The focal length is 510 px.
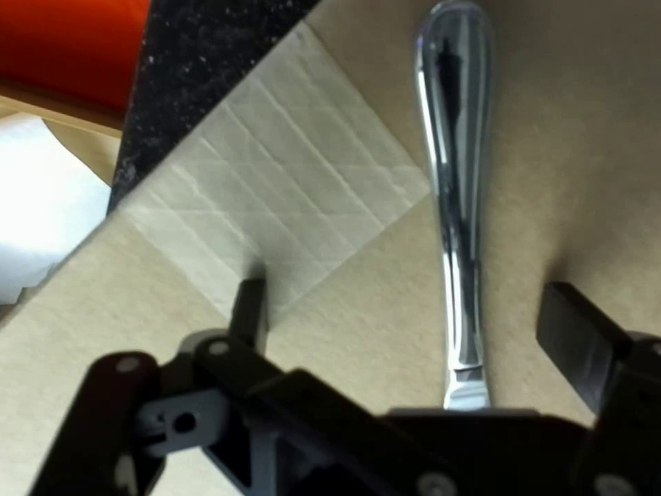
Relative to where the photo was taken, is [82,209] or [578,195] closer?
[578,195]

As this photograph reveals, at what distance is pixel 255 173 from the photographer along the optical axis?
0.480ft

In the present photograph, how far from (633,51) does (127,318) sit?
16.7cm

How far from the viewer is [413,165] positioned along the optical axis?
0.149 meters

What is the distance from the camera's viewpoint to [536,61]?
14.3 centimetres

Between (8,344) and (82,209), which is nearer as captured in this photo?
(8,344)

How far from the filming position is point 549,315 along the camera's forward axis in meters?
0.158

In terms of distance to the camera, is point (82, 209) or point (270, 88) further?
point (82, 209)

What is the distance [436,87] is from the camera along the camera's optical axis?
13.7 cm

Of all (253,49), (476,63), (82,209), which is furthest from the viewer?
(82,209)

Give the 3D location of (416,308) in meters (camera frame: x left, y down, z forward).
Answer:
(-0.027, 0.019, 0.161)

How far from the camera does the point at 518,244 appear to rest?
0.157 m

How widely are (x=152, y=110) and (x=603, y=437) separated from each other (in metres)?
0.201

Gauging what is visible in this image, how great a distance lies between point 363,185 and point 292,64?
3.9cm

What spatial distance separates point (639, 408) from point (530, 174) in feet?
0.257

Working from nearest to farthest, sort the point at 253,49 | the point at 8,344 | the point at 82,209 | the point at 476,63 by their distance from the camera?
1. the point at 476,63
2. the point at 8,344
3. the point at 253,49
4. the point at 82,209

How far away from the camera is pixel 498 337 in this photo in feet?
0.545

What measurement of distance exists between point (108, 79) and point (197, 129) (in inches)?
9.54

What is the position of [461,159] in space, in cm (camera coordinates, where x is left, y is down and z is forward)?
(-3.6, -2.5, 14.2)

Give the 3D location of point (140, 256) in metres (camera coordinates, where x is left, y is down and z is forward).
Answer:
(0.058, 0.003, 0.151)

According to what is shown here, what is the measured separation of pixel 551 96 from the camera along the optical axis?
0.146 metres

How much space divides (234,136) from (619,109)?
110 mm

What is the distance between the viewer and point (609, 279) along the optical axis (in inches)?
6.39
